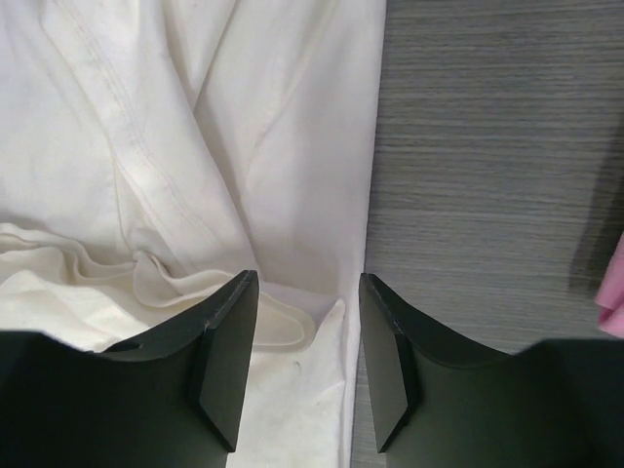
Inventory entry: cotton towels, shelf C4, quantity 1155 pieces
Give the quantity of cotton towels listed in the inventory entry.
1155 pieces
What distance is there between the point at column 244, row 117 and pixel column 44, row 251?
5.7 inches
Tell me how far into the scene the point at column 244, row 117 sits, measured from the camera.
8.0 inches
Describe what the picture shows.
Two black gripper fingers are positioned over rumpled, off-white fabric on a grey wood-grain surface, with part of something pink at the right edge.
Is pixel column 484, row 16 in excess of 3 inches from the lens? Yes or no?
yes
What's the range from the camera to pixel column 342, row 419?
9.1 inches
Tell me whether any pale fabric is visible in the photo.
Yes, there is.
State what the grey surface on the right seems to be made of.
It seems to be made of wood or a wood-look laminate.
